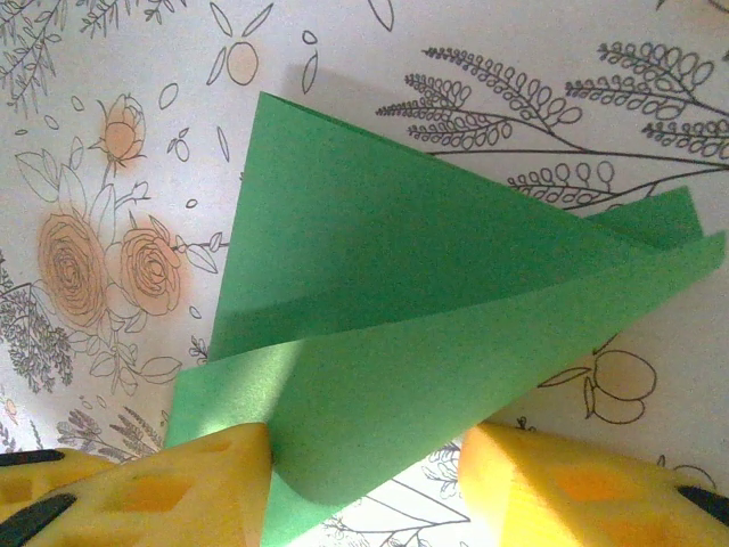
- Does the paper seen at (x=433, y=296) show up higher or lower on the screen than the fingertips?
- The paper seen at (x=433, y=296) is higher in the camera image.
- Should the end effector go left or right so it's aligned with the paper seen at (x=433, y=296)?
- The paper seen at (x=433, y=296)? right.
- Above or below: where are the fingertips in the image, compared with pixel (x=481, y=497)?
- In the image, the fingertips are above pixel (x=481, y=497).
